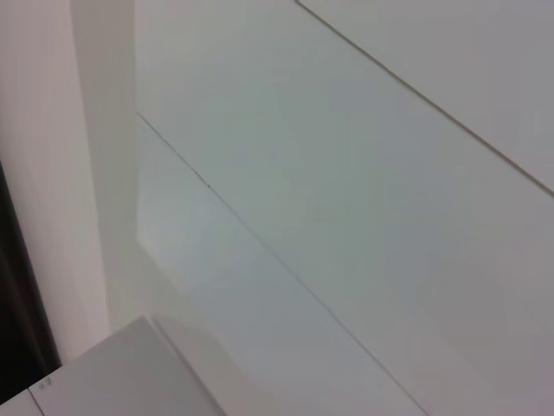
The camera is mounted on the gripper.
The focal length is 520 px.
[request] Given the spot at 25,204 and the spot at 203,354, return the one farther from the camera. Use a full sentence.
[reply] Comparing the spot at 203,354 and the spot at 25,204, the more distant object is the spot at 25,204.
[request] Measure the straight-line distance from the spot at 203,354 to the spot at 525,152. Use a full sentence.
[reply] The straight-line distance between the spot at 203,354 and the spot at 525,152 is 1.07 metres.
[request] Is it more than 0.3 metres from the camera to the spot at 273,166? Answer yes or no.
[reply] yes
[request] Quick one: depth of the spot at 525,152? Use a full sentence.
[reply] The image puts the spot at 525,152 at a depth of 0.44 metres.
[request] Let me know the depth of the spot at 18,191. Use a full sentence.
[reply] From where the picture was taken, the spot at 18,191 is about 2.15 metres away.
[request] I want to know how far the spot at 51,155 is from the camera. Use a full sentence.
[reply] From the lens, the spot at 51,155 is about 1.49 metres away.
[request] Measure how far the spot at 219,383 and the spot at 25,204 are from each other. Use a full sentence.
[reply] The straight-line distance between the spot at 219,383 and the spot at 25,204 is 1.27 metres.
